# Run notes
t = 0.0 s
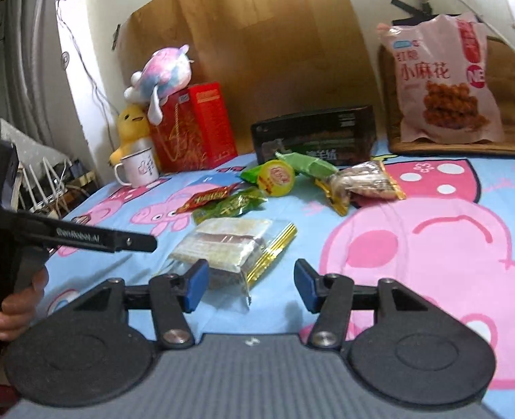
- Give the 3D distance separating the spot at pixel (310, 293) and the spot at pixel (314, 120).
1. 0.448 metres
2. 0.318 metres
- 2.
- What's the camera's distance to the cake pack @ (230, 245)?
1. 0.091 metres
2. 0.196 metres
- 2.
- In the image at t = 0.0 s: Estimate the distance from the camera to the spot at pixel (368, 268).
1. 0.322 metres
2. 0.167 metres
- 2.
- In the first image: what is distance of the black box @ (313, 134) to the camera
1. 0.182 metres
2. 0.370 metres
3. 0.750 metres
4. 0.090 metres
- 2.
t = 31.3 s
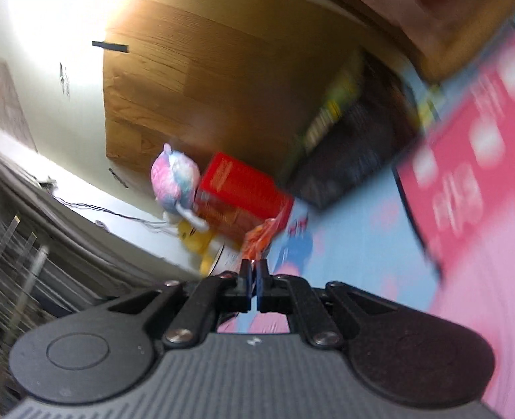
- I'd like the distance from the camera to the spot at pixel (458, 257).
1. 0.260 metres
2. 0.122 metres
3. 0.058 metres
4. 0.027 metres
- 2.
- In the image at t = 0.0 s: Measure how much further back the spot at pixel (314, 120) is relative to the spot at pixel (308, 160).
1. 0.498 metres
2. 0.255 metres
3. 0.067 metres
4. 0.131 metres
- 3.
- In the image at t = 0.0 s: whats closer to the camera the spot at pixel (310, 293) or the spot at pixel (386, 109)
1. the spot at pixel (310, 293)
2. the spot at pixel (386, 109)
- 1.
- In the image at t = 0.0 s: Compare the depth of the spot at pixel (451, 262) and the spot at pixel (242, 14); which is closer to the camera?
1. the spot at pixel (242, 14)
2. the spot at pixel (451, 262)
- 2.
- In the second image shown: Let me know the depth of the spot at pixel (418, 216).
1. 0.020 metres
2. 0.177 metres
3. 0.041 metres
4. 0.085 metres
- 2.
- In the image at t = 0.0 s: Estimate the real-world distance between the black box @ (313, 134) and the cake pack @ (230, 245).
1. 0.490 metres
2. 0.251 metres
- 2.
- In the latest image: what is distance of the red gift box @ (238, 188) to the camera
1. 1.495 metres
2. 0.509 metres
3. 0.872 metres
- 2.
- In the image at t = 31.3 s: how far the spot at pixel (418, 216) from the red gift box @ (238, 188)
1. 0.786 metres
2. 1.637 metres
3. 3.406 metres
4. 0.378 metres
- 4.
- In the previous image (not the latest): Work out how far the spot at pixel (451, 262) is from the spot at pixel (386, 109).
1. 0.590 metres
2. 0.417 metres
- 2.
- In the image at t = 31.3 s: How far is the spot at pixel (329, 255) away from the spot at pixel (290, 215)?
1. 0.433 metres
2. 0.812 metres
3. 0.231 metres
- 3.
